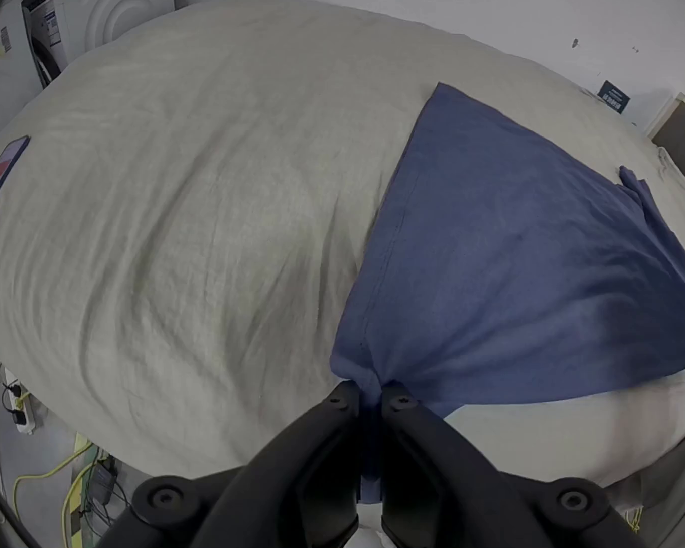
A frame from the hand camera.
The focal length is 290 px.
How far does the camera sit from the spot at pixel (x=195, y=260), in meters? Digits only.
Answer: 0.198
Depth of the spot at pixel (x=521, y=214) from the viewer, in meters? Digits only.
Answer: 0.254
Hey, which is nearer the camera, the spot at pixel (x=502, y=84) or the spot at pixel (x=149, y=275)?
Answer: spot at pixel (x=149, y=275)
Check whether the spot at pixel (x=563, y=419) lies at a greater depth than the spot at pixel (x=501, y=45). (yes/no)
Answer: no
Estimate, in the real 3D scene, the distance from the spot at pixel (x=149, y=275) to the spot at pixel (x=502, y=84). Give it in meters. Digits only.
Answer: 0.687
